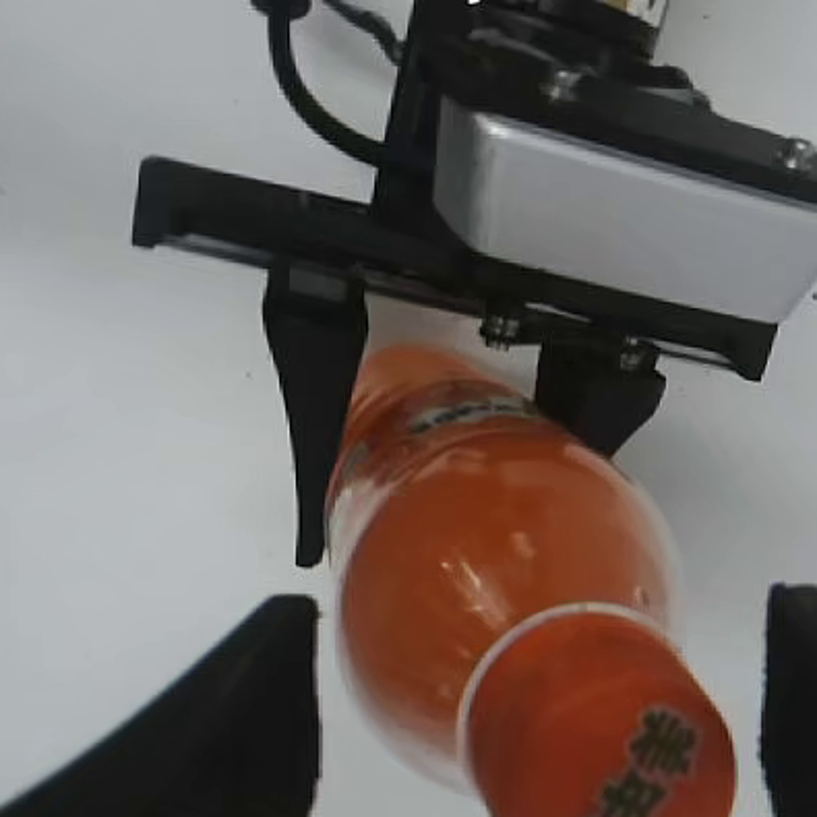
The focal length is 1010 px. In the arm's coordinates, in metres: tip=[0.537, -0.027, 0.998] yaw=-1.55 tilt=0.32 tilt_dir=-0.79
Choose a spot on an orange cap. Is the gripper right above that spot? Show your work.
Orange cap: at (609, 787)
Going straight down, the gripper lands at: (549, 671)
Gap right in the picture ≈ 0.004 m
Gap up in the picture ≈ -0.010 m
Picture right, in the arm's axes = (cos(yaw), sin(yaw)) = (cos(-1.55), sin(-1.55)) = (0.021, -1.000)
Picture up, in the arm's axes = (-sin(yaw), cos(yaw)) = (1.000, 0.021)
Move = gap right × picture right + gap up × picture up = 0.004 × (0.021, -1.000) + (-0.010) × (1.000, 0.021) = (-0.010, -0.004) m
Target = tip + move = (0.537, -0.027) + (-0.010, -0.004) = (0.527, -0.031) m
Length of the move = √((-0.010)² + (-0.004)²) = 0.011 m
Lined up (within 0.02 m)? 0.011 < 0.02, so yes
